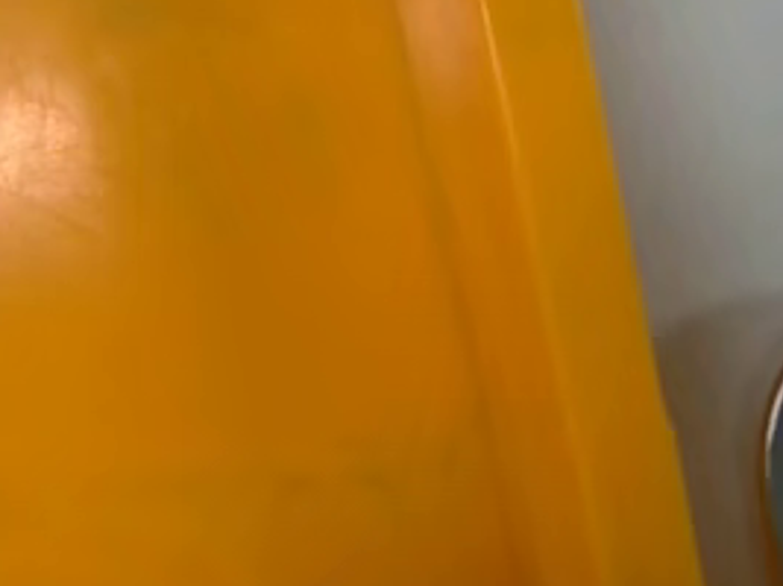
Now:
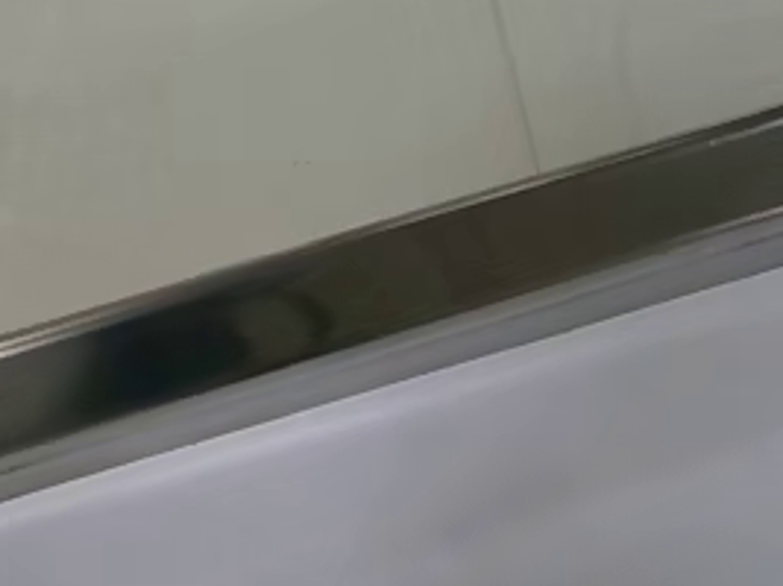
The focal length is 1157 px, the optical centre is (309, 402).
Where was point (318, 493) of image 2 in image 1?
out of view
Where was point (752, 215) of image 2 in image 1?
out of view
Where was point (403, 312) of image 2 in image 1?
out of view
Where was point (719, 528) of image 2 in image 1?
out of view
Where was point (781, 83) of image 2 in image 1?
out of view
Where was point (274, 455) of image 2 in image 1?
out of view
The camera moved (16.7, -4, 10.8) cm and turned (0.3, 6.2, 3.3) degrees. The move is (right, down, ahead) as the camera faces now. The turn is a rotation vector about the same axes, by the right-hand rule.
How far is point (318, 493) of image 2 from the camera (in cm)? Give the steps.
In image 1: out of view, so can't triangulate
Depth ~ 16.0 cm
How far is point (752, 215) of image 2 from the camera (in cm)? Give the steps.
In image 1: out of view, so can't triangulate
Depth ~ 13.4 cm
